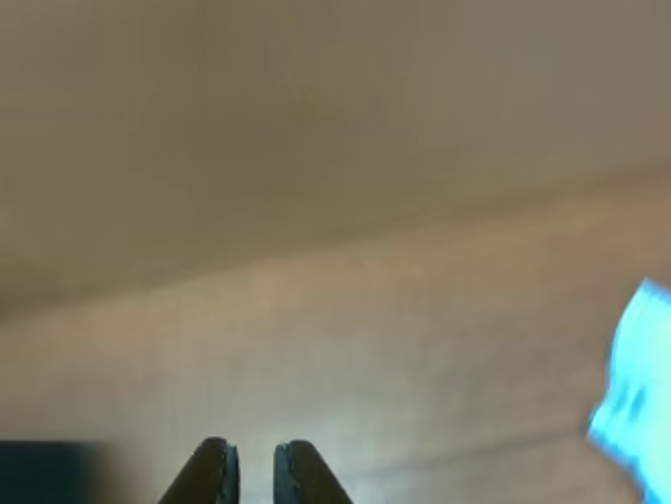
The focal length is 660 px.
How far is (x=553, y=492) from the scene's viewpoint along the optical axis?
1.427ft

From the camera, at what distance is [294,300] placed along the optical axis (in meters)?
0.493

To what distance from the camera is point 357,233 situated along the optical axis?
1.690ft

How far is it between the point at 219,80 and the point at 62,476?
0.950 ft

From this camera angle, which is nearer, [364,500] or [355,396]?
[364,500]

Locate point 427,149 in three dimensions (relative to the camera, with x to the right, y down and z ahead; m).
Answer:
(0.058, -0.066, 0.438)

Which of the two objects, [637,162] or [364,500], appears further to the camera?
[637,162]

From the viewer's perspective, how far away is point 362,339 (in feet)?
1.576

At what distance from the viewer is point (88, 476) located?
0.433 meters

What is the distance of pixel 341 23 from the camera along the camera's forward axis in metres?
0.316

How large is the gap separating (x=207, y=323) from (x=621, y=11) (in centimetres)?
32.8

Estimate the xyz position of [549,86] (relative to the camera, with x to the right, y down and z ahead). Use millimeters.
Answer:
(127, -100, 413)

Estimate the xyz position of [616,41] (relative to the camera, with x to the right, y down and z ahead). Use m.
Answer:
(0.158, -0.120, 0.393)

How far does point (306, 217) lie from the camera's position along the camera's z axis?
472 mm

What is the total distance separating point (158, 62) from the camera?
0.303 meters

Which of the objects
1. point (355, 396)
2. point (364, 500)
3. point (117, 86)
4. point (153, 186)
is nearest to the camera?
point (117, 86)

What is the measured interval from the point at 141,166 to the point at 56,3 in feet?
0.409

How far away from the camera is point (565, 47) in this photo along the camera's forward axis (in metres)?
0.383

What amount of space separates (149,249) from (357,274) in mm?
155

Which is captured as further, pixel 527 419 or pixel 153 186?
pixel 527 419

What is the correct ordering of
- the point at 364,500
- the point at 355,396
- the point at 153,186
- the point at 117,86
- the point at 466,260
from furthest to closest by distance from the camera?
the point at 466,260 → the point at 355,396 → the point at 364,500 → the point at 153,186 → the point at 117,86

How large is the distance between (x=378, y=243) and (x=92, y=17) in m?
0.296

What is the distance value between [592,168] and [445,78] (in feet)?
0.654
